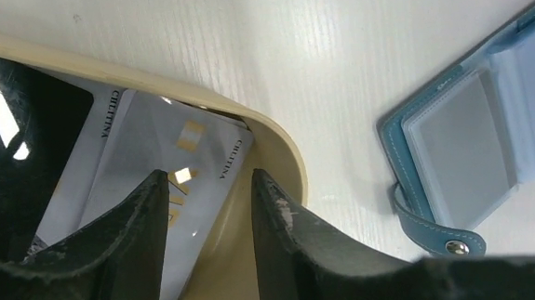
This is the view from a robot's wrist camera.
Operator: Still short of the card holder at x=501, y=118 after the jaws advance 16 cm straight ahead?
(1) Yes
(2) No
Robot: 2
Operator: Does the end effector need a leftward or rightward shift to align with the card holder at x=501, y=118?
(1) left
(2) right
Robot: 2
